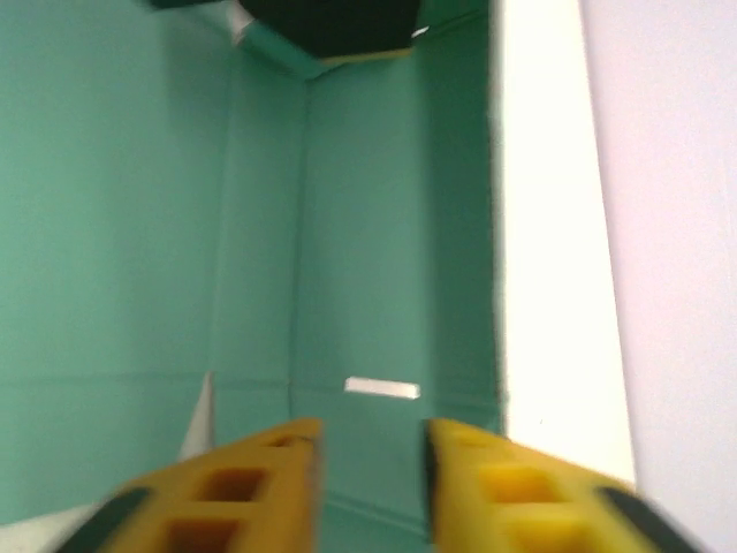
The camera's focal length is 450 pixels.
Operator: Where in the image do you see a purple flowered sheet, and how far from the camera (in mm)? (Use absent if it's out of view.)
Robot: absent
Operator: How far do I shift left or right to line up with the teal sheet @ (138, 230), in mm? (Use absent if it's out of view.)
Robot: Left 85 millimeters.
